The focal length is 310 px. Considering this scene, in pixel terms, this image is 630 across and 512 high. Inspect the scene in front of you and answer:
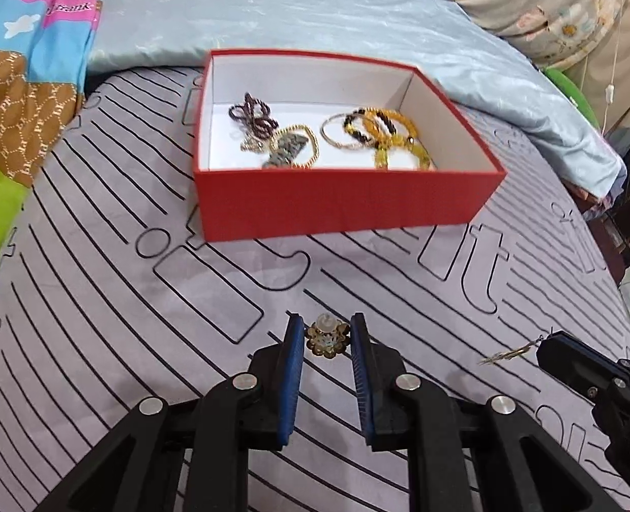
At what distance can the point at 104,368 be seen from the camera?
0.147 metres

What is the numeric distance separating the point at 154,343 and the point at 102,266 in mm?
68

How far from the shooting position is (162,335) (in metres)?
0.167

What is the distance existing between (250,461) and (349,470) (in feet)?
0.181

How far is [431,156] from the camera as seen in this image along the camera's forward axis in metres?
0.303

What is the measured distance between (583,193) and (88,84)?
35.35 inches

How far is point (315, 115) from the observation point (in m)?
0.307

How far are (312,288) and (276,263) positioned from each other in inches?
1.14

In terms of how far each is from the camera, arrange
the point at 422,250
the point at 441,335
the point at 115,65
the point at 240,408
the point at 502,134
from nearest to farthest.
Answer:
the point at 240,408 < the point at 441,335 < the point at 422,250 < the point at 115,65 < the point at 502,134

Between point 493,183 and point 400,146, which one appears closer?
point 493,183

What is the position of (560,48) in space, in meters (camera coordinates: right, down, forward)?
(0.973, -0.813, 0.737)

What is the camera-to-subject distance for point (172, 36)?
30.6 centimetres

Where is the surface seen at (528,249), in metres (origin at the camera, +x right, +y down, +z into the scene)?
(0.216, -0.004, 0.264)

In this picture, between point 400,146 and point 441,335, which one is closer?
point 441,335

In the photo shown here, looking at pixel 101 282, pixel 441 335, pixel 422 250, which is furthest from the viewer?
pixel 422 250

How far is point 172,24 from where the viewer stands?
32.9 centimetres

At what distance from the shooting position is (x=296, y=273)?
0.206 metres

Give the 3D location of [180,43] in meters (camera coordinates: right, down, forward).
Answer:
(-0.172, -0.262, 0.298)

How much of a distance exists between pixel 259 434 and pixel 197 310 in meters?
0.126

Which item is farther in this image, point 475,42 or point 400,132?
point 475,42

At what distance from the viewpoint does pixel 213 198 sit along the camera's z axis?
0.170m

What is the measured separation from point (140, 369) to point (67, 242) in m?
0.114

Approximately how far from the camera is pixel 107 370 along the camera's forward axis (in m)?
0.147
